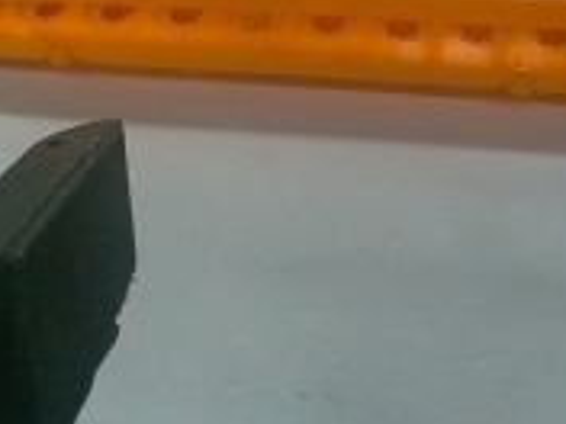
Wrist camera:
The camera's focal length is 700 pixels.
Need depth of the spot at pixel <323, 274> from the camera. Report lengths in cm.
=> Estimated at 18.2 cm.
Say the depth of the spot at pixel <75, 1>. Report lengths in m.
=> It's about 0.193 m away.
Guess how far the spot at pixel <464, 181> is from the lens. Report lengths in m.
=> Close to 0.196 m.
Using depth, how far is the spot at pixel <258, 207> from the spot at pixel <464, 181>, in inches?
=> approx 2.3 in
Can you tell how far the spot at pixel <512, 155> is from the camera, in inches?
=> It's 7.9 in away.
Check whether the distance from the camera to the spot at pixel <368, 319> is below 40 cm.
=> Yep
